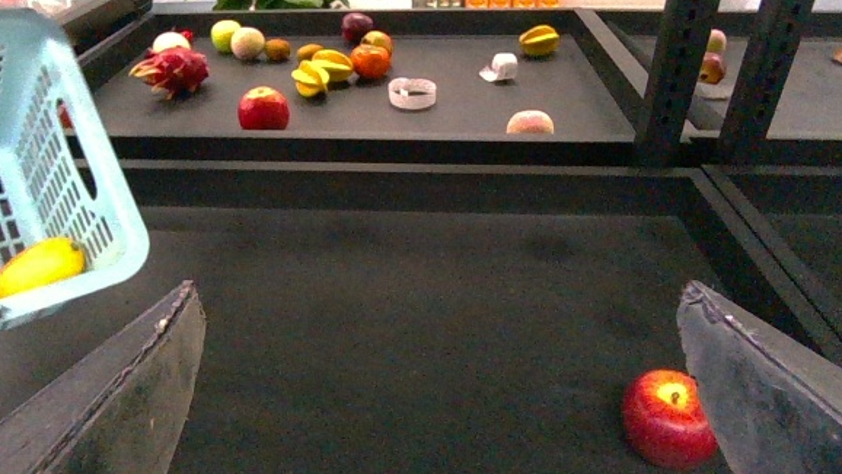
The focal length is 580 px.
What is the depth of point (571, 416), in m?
0.56
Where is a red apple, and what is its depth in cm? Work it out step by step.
Position in the image: (261, 108)
Edge pixels: (238, 107), (287, 107)
Apparent size = 287 − 238 = 49 px
Actual size ≈ 8.7 cm
Distance = focal length × actual size / apparent size = 580 × 8.7 / 49 = 103.0 cm
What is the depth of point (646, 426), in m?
0.50
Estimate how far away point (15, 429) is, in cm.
6.7
